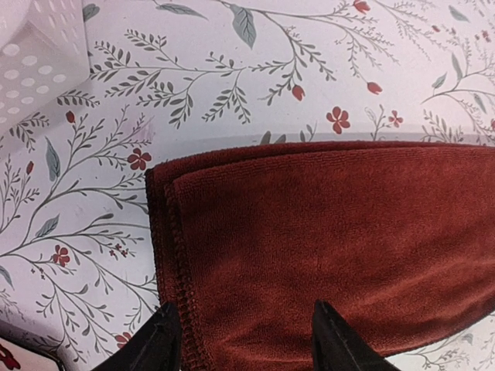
(1) If you faced the camera, which of your ears, left or right, would be nearer to the red towel at <379, 229>? Answer in JSON.
Solution: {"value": "left"}
(2) Starting from the middle of the photo, should the arm slide right or left to touch the red towel at <379, 229>? Answer in JSON.
Solution: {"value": "right"}
